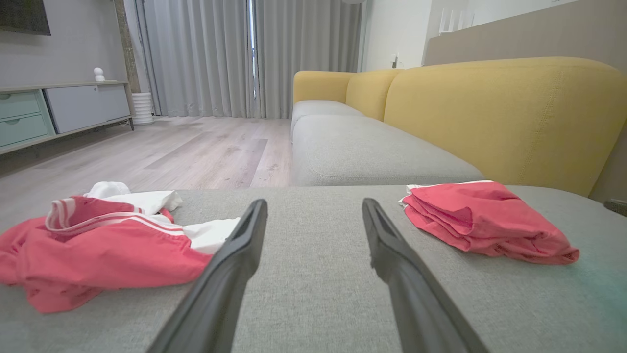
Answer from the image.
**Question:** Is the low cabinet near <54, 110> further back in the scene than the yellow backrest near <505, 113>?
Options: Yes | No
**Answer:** Yes

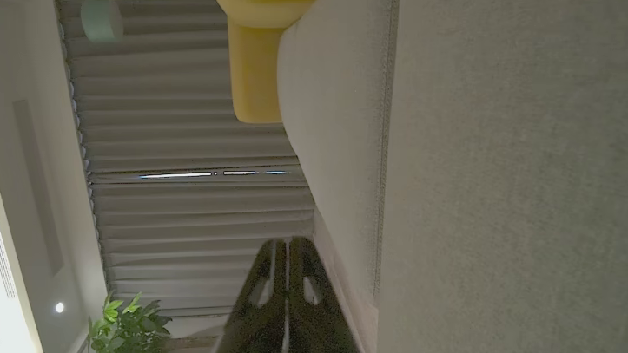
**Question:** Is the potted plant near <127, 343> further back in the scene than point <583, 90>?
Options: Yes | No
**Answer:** Yes

